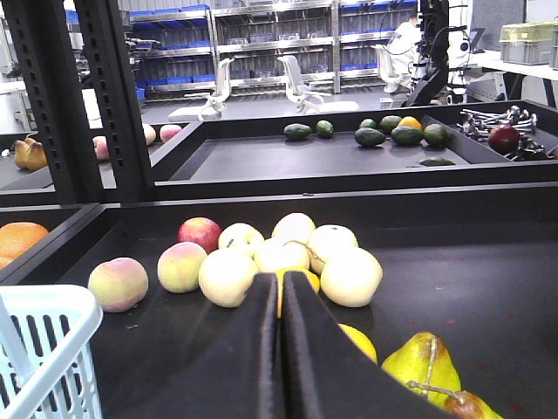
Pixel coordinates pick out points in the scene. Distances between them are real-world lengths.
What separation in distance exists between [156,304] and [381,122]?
105.1 cm

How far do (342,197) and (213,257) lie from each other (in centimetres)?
29.3

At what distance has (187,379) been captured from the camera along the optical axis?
6.9cm

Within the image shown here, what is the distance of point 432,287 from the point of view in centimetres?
61.8

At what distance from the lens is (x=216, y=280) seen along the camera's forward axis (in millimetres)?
581

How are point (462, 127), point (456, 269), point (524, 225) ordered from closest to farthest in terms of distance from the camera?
point (456, 269), point (524, 225), point (462, 127)

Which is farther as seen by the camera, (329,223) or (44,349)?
(329,223)

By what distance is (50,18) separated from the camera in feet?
2.606

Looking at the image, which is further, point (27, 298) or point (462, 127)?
point (462, 127)

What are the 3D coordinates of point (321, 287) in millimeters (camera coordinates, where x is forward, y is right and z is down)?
(594, 62, 126)

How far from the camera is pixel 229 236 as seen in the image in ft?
2.238

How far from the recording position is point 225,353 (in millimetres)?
77

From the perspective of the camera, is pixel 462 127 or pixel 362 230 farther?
pixel 462 127

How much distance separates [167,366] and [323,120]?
1.124 metres

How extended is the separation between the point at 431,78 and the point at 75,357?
237.9cm

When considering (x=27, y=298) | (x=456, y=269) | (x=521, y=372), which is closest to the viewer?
(x=27, y=298)

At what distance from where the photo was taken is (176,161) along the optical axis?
122.9 cm

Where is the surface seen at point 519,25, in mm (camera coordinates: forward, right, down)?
(2514, 1405, -985)

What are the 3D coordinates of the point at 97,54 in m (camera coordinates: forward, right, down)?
(0.765, -0.314, -0.248)

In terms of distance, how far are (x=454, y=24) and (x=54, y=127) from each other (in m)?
1.979

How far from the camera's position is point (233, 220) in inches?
32.19

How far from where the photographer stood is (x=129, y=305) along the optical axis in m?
0.614

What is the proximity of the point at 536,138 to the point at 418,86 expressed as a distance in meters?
1.236
